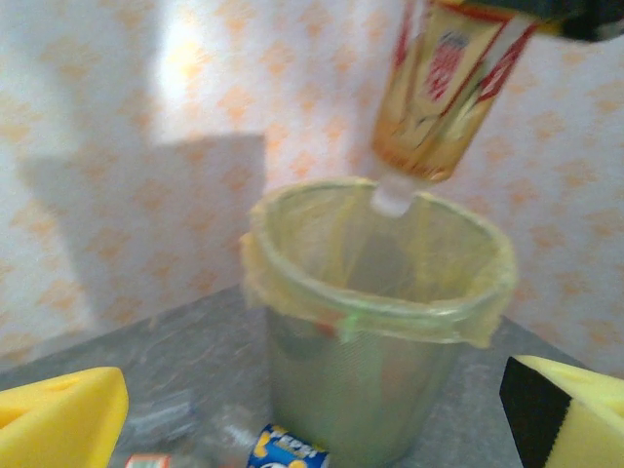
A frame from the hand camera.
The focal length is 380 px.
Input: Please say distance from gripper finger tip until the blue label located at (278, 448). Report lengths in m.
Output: 0.382
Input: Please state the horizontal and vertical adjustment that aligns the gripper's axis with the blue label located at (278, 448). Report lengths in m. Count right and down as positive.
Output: (-0.036, 0.321)
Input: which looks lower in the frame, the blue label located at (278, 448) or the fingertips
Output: the blue label located at (278, 448)
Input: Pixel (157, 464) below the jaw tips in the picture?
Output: yes
